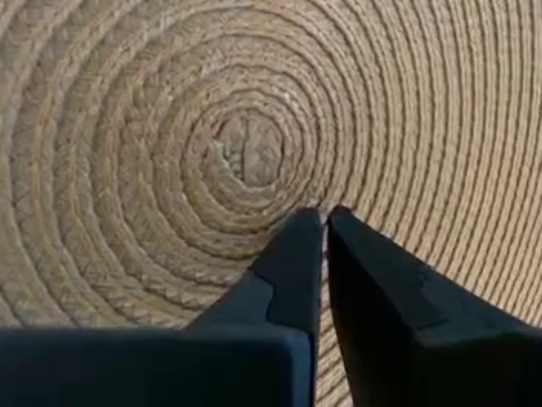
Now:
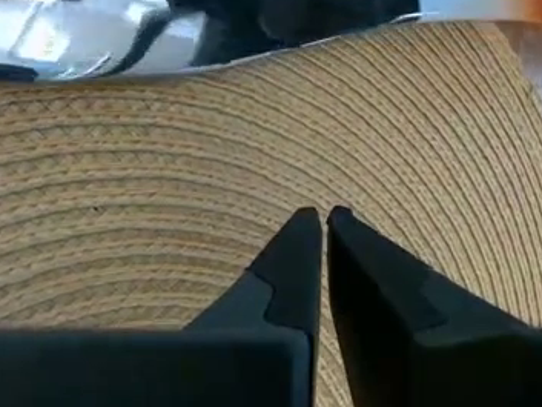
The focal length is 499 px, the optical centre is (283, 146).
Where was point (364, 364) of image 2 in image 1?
on the gripper
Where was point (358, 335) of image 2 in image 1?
on the gripper
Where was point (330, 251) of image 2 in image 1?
on the gripper
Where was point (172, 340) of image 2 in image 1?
on the gripper
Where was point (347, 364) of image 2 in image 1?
on the gripper
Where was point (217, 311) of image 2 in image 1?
on the gripper
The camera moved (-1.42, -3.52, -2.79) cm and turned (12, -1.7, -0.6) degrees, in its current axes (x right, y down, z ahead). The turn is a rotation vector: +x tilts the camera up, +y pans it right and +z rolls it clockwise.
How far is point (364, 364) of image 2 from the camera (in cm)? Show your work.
Same point in image 1: it moves with the camera, so can't triangulate
Depth ~ 7.6 cm
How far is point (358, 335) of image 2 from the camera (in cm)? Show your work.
Same point in image 1: it moves with the camera, so can't triangulate
Depth ~ 7.8 cm
